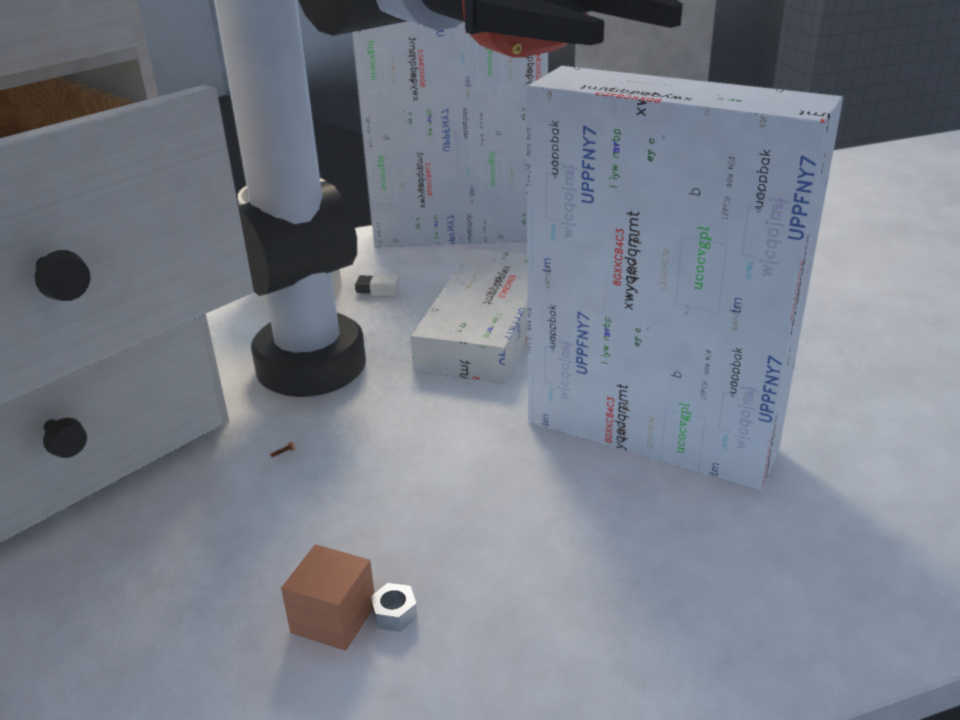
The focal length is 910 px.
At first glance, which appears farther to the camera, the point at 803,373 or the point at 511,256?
the point at 511,256

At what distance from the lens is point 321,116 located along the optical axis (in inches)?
165.34

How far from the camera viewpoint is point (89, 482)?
26.29 inches

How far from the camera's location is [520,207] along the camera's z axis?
3.343 ft

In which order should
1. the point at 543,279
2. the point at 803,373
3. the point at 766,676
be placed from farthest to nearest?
the point at 803,373 > the point at 543,279 > the point at 766,676

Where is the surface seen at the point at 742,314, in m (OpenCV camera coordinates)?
(0.174, -0.030, 0.605)

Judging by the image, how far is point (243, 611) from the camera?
585 millimetres

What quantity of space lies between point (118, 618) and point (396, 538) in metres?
0.185

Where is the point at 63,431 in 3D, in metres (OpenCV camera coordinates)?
(-0.277, 0.047, 0.606)

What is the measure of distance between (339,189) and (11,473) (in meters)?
2.980

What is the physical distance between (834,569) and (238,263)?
1.440 ft

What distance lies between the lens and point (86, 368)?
2.081 feet

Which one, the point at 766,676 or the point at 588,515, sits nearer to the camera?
the point at 766,676

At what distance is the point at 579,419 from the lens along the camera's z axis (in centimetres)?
71.9

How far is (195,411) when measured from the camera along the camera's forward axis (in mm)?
717

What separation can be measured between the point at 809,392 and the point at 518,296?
0.270 meters

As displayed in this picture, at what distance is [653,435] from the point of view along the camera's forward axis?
2.265 ft
